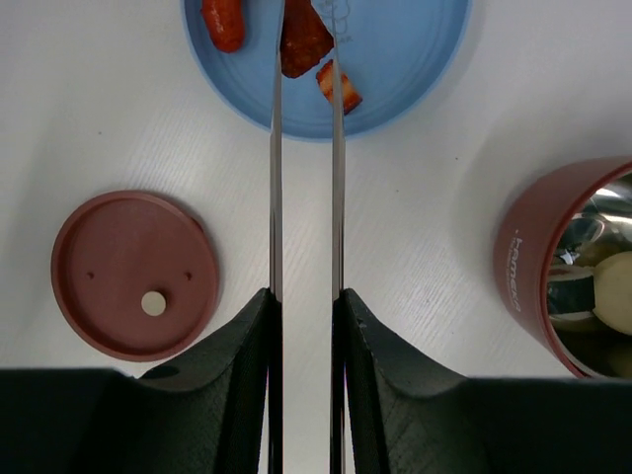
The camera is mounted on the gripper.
Operator: what depth is the spot at <587, 273> at
[centimetres] Digits only.
Robot: 26.3
Operator: distance from camera to the spot at <26, 329> (centimetres)? Digits only.
Robot: 34.4
Operator: Work out how far the spot at <26, 329> is from the spot at <170, 40>. [centimetres] Digits only.
Robot: 28.1
Operator: Give me the depth of the spot at <153, 189>. [centimetres] Digits only.
Robot: 31.7
Operator: Estimate the camera's range to the spot at <188, 85>. [centimetres] Digits only.
Robot: 30.2
Operator: From where this photo was taken, how far away is the spot at <170, 40> (centimetres)? Digits only.
Robot: 29.7
